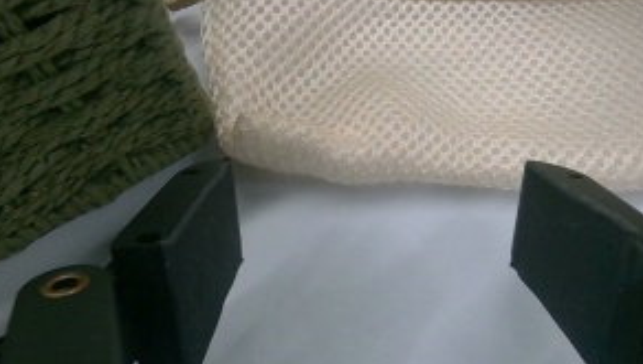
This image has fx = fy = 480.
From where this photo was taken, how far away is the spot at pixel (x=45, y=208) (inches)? Roughly 5.0 in.
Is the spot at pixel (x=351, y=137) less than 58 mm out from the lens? no
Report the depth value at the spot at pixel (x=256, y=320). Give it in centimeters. I'd say 12.1 cm.
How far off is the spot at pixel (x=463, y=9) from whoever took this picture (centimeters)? Close to 16.1 cm.
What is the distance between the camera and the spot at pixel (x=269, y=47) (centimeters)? Around 14.7 cm.
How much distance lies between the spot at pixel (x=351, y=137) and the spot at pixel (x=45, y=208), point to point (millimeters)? roughly 83 mm
